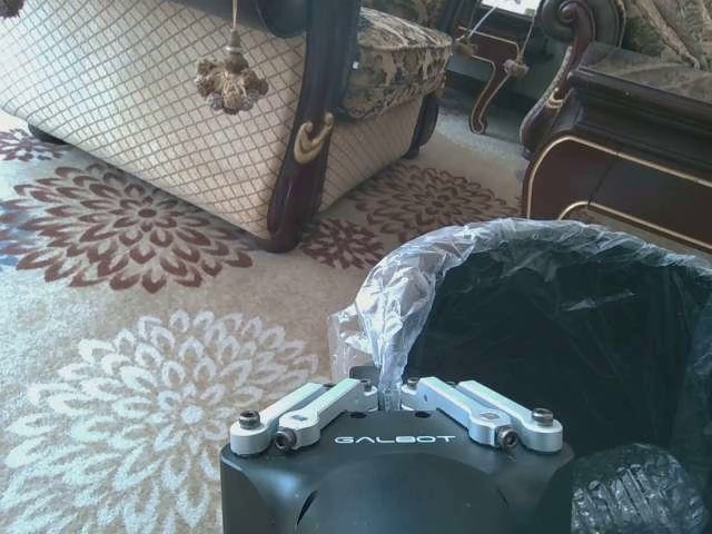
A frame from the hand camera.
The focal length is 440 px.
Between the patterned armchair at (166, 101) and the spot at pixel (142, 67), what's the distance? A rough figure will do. 8 centimeters
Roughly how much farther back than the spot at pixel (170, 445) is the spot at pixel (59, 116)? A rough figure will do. 43 centimeters
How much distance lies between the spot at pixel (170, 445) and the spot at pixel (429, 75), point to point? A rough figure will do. 104 centimeters
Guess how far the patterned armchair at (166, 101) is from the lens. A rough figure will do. 89 centimeters
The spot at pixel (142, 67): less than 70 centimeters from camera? nope
